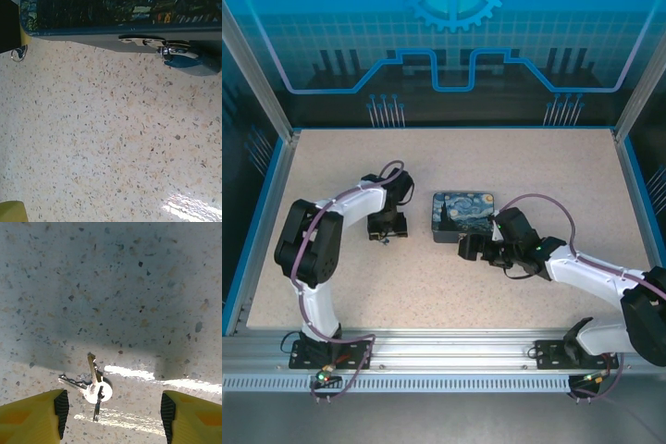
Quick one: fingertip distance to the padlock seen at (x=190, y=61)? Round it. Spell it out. three inches
